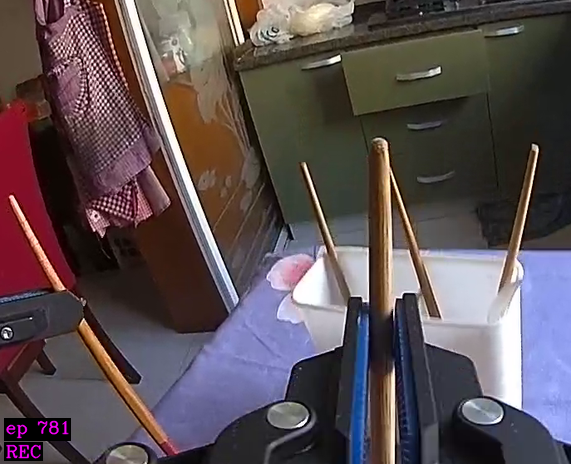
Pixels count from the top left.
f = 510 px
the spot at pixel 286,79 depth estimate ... 1.79 m.
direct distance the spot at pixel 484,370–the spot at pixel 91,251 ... 2.55 m.
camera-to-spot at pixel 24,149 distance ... 1.24 m.
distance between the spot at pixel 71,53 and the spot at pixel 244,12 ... 0.98 m.
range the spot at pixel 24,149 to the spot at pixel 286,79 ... 0.96 m.
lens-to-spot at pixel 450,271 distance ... 0.33 m.
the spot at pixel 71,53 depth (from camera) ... 1.22 m.
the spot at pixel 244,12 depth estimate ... 2.00 m.
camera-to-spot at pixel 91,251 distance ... 2.56 m.
